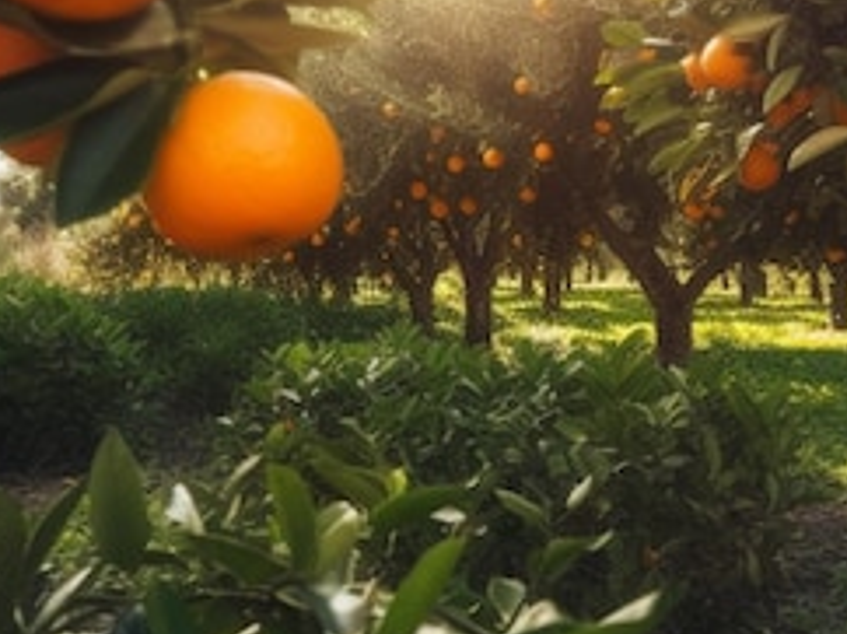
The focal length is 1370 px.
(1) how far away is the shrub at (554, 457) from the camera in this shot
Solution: Approximately 85.7 inches
